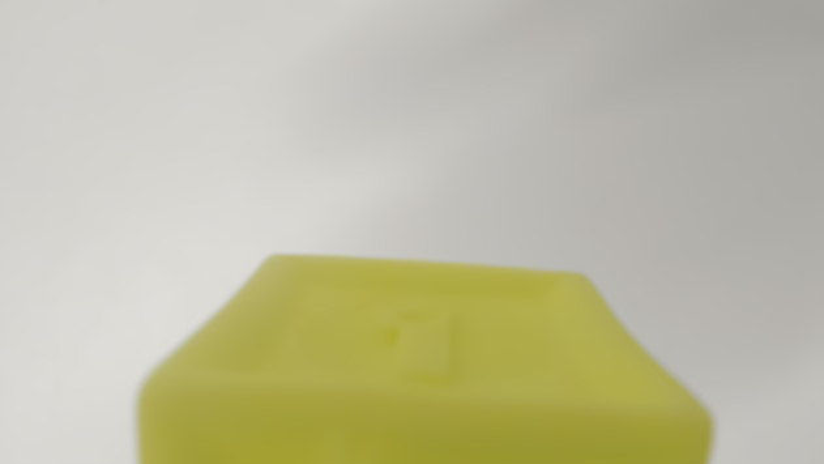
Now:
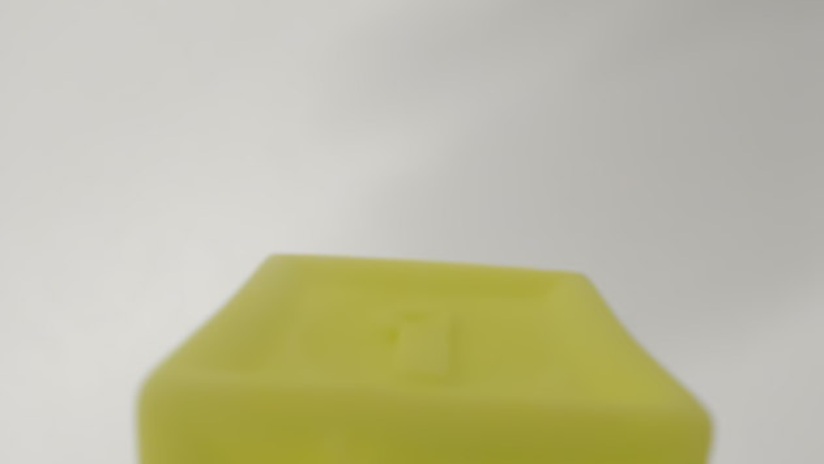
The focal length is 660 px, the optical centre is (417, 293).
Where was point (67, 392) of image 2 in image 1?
[9, 440]
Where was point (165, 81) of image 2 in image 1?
[114, 78]
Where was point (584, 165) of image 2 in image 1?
[612, 177]
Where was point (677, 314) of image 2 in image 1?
[718, 349]
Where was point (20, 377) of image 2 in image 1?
out of view
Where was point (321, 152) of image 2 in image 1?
[302, 162]
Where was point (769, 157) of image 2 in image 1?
out of view
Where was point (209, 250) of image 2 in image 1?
[171, 276]
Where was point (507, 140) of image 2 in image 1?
[521, 147]
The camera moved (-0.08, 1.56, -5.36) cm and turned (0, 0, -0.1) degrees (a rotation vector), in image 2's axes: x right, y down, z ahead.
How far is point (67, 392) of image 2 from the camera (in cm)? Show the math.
Match in image 1: (9, 440)
Lens distortion: small
Without the rotation = (9, 440) rotated by (0, 0, 0.1) degrees = (9, 439)
Shift in x = 9 - 67 = -58 px
Pixels from centre = 9 - 417 = -408 px
Depth = (focal length · move right - pixels from centre · move ahead) / shift = (660 · (-0.08) - (-408) · (-5.36)) / (-58) = (-52.8 - 2186.88) / (-58) = -2239.68 / (-58) = 38.6 cm
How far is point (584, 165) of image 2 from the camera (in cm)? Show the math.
Match in image 1: (612, 177)
Lens distortion: small
Without the rotation = (612, 177) rotated by (0, 0, 0.1) degrees = (612, 177)
Shift in x = 612 - 584 = 28 px
Pixels from centre = 612 - 417 = 195 px
Depth = (focal length · move right - pixels from centre · move ahead) / shift = (660 · (-0.08) - 195 · (-5.36)) / 28 = (-52.8 - (-1045.2)) / 28 = 992.4 / 28 = 35.4 cm
